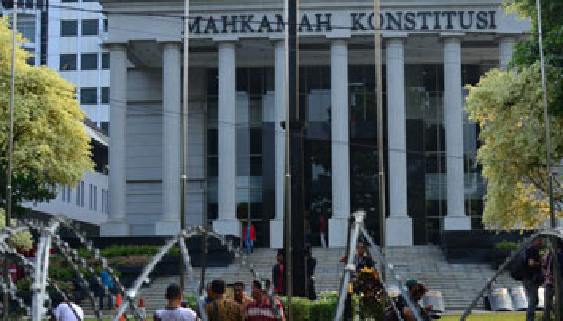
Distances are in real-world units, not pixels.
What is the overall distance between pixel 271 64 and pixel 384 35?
27.8 ft

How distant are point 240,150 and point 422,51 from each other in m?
12.2

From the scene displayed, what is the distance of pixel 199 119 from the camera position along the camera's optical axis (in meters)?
53.4

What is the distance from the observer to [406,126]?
50665mm

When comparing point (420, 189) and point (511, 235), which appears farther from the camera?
point (420, 189)

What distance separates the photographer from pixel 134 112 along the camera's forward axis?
53.7 meters

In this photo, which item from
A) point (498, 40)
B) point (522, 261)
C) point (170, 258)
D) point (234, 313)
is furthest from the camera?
point (498, 40)

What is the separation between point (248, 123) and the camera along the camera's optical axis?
52374mm

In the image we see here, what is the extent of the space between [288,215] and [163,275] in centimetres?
2004

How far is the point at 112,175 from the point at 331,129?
1243 cm

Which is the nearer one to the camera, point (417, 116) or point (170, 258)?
point (170, 258)

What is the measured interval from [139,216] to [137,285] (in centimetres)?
4927

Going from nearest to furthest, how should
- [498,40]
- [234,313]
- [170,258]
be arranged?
[234,313], [170,258], [498,40]

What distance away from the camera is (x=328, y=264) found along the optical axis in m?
39.9

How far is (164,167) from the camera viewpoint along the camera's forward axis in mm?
48047

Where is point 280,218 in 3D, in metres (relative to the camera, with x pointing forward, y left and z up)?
(47.81, 0.03, -3.20)

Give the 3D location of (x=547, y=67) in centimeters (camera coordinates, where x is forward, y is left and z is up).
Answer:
(2217, -694, 244)

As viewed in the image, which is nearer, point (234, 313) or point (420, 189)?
point (234, 313)

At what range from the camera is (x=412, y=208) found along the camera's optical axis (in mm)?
50037

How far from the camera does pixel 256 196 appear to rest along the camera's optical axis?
51903 millimetres

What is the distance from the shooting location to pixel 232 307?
12.4 m

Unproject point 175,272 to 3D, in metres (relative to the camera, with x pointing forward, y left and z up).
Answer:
(38.41, 4.61, -4.92)

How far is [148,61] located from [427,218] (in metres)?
19.1
